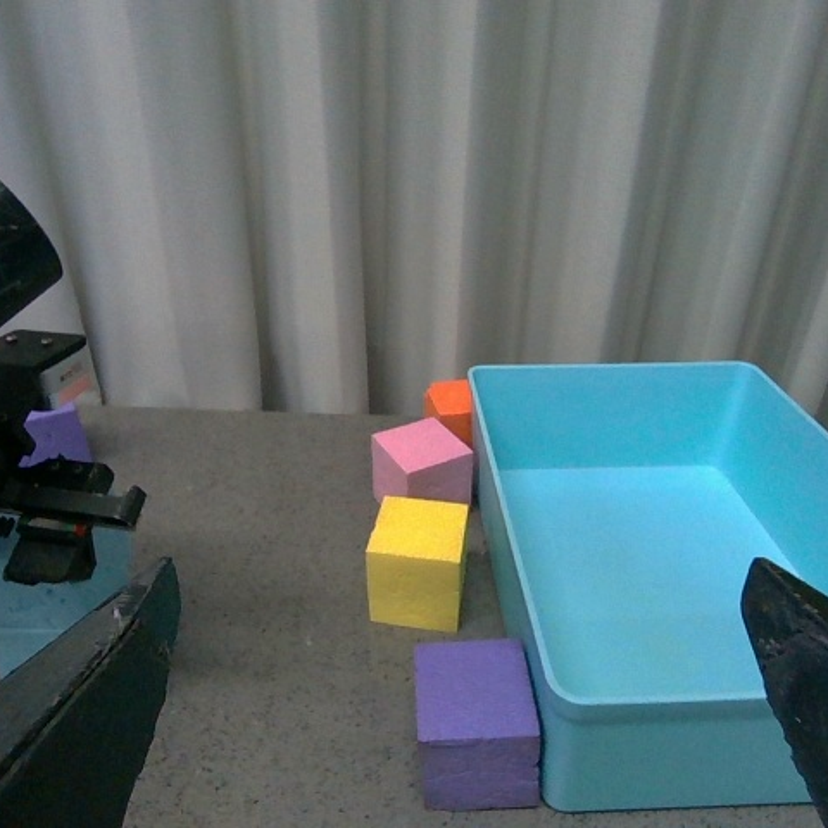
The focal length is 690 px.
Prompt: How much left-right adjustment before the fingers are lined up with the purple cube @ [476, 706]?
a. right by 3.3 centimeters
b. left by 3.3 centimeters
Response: a.

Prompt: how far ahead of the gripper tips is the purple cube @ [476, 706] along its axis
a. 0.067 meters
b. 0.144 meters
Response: b.

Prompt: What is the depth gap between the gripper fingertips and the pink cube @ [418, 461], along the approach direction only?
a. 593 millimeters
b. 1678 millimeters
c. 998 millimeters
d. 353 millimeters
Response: d.

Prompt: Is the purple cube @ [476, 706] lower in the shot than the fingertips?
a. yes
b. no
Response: a.

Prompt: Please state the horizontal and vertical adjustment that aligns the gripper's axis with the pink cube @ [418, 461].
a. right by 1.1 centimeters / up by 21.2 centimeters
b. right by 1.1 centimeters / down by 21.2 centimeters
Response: b.

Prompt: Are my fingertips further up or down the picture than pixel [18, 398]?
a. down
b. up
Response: a.

